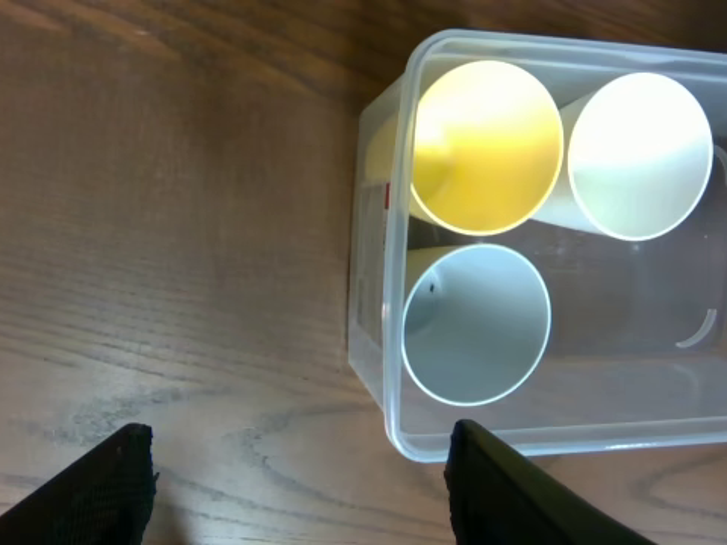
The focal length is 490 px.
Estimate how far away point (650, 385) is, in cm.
36.2
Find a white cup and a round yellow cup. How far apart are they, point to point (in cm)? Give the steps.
White cup: at (635, 173), depth ≈ 24.6 cm
Round yellow cup: at (489, 126), depth ≈ 26.8 cm
Gap in the image plane ≈ 7.2 cm
Depth gap = 26.8 − 24.6 = 2.2 cm
Straight-line distance = √(gap in the image plane² + depth gap²) = √(7.2² + 2.2²) = 7.5 cm
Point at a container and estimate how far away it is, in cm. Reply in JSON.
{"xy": [652, 377], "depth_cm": 36.2}
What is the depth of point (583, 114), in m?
0.232
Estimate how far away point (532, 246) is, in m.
0.328
